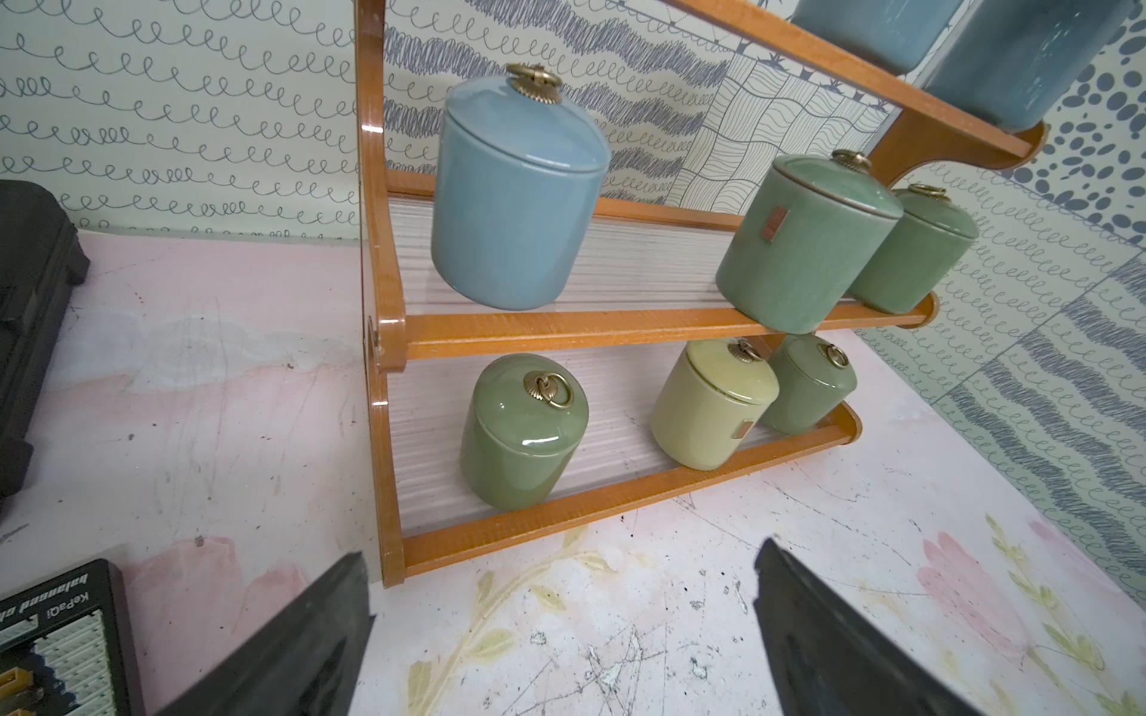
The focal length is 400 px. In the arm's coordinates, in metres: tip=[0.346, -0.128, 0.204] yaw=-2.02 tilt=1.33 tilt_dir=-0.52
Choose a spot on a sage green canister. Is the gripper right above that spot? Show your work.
Sage green canister: pixel (524, 434)
Where the gripper would land: below the image
Gap right in the image: about 0.002 m
Gap up in the image: about 0.105 m
Image right, in the arm's axes = (cos(yaw), sin(yaw)) = (cos(-2.02), sin(-2.02)) = (-0.434, -0.901)
Image up, in the arm's axes = (-sin(yaw), cos(yaw)) = (0.901, -0.434)
Move = gap right * image right + gap up * image up = 0.002 * (-0.434, -0.901) + 0.105 * (0.901, -0.434) = (0.094, -0.047) m
Target = tip + move = (0.346, -0.128) + (0.094, -0.047) = (0.440, -0.175) m
Distance to move = sqrt(0.094^2 + (-0.047)^2) = 0.105 m
Lined up (within 0.02 m)? 0.105 >= 0.02, so no
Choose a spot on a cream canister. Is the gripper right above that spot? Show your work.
Cream canister: pixel (712, 402)
Where the gripper would land: below the image
Gap right in the image: about 0.145 m
Gap up in the image: about 0.167 m
Image right, in the arm's axes = (cos(yaw), sin(yaw)) = (cos(-2.02), sin(-2.02)) = (-0.434, -0.901)
Image up, in the arm's axes = (-sin(yaw), cos(yaw)) = (0.901, -0.434)
Move = gap right * image right + gap up * image up = 0.145 * (-0.434, -0.901) + 0.167 * (0.901, -0.434) = (0.088, -0.203) m
Target = tip + move = (0.346, -0.128) + (0.088, -0.203) = (0.434, -0.331) m
Distance to move = sqrt(0.088^2 + (-0.203)^2) = 0.221 m
Lined up (within 0.02 m)? 0.221 >= 0.02, so no
